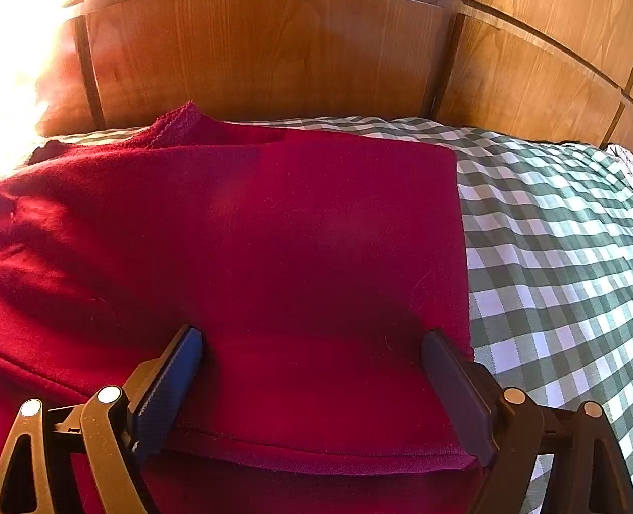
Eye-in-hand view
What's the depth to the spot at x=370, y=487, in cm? Roughly 8.3 cm from the viewpoint.
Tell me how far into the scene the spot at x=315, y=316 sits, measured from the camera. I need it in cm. I'd estimate 11.8 cm.
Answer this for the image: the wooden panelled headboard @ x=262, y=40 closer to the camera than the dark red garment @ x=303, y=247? No
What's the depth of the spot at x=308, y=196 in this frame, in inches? Somewhere near 5.2 in.
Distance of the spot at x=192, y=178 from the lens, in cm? Somewhere near 13.3 cm.
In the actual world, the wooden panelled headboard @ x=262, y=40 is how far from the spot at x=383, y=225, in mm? They're about 243 mm apart.
